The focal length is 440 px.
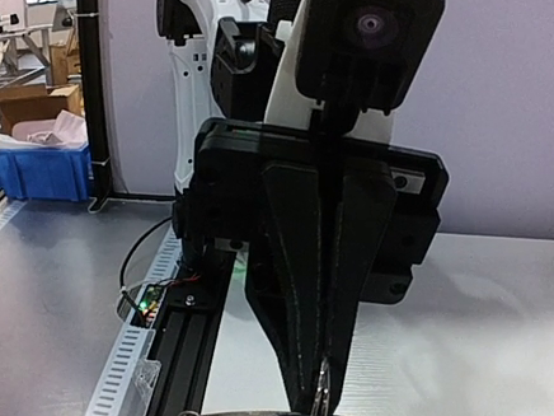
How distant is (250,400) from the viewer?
0.455m

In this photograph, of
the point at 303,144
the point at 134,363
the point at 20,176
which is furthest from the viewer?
the point at 20,176

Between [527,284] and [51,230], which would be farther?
[51,230]

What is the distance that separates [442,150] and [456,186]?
0.084 meters

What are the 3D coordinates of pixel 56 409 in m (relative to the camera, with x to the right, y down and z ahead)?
(-0.255, 0.226, 0.417)

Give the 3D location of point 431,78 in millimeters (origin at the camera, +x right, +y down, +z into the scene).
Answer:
(268, -229, 706)

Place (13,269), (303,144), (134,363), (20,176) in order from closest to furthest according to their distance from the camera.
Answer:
(303,144)
(134,363)
(13,269)
(20,176)

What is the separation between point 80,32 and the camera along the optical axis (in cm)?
69.3

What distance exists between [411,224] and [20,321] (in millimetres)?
576

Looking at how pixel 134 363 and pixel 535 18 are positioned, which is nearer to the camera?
pixel 134 363

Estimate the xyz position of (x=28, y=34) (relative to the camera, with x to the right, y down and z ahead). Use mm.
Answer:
(-2633, -1811, 3831)

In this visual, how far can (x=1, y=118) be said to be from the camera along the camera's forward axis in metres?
0.847

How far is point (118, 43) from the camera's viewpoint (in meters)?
0.709

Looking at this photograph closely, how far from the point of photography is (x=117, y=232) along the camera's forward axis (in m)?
0.745

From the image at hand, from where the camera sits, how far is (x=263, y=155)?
0.494ft

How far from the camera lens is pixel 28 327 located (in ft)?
1.715

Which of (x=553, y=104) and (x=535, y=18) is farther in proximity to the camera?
(x=553, y=104)

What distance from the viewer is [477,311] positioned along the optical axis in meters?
0.591

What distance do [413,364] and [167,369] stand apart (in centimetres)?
30.4

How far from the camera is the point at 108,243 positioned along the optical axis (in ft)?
2.345

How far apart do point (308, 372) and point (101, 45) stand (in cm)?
76.2

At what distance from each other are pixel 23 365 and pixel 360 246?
516mm

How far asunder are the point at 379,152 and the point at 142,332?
470mm
